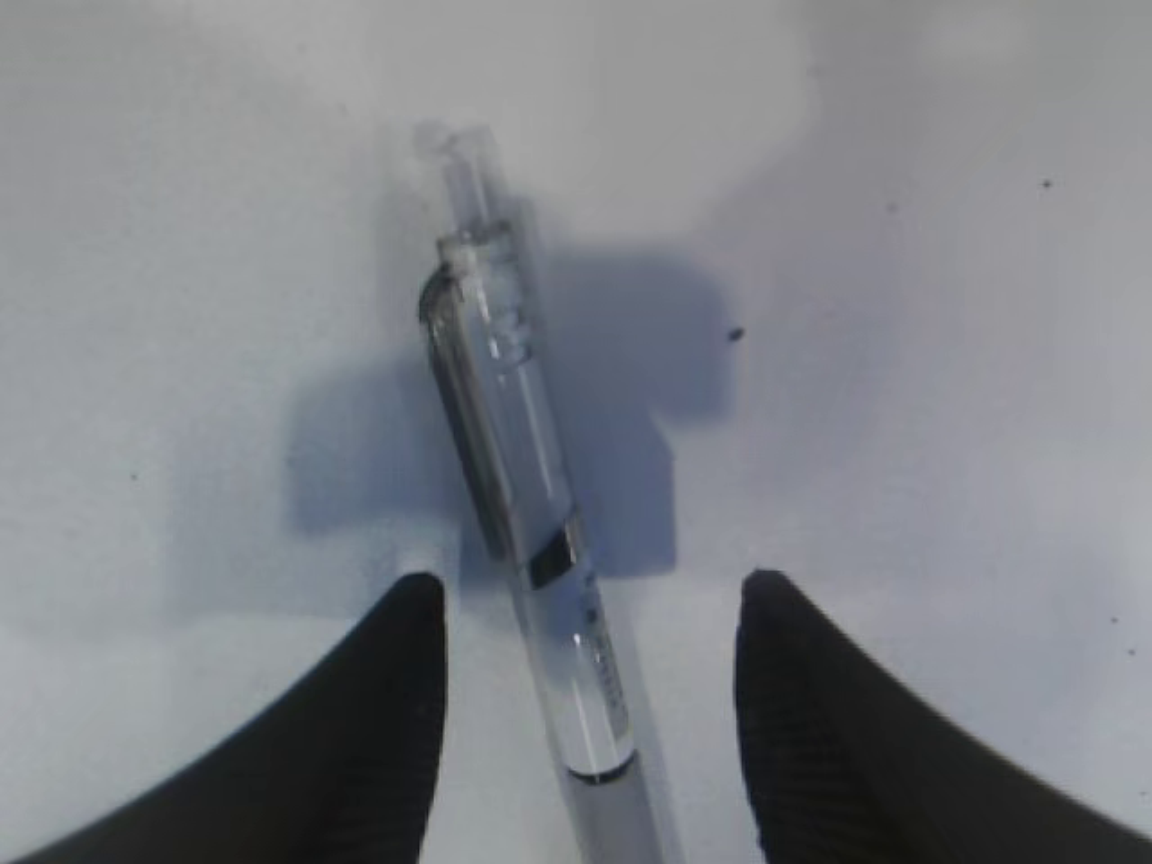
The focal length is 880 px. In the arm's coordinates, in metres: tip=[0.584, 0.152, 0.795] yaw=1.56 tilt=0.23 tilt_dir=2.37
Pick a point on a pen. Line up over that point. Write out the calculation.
Pen: at (524, 506)
Going straight down, the gripper lands at: (582, 605)
Gap right in the image ≈ -0.008 m
Gap up in the image ≈ 0.016 m
Image right, in the arm's axes = (cos(yaw), sin(yaw)) = (cos(1.56), sin(1.56)) = (0.011, 1.000)
Image up, in the arm's axes = (-sin(yaw), cos(yaw)) = (-1.000, 0.011)
Move = gap right · image right + gap up · image up = -0.008 · (0.011, 1.000) + 0.016 · (-1.000, 0.011) = (-0.016, -0.008) m
New position = tip + move = (0.584, 0.152) + (-0.016, -0.008) = (0.568, 0.144) m
Distance to move = √((-0.016)² + (-0.008)²) = 0.018 m
Already lined up (within 0.02 m)? 0.018 < 0.02, so yes
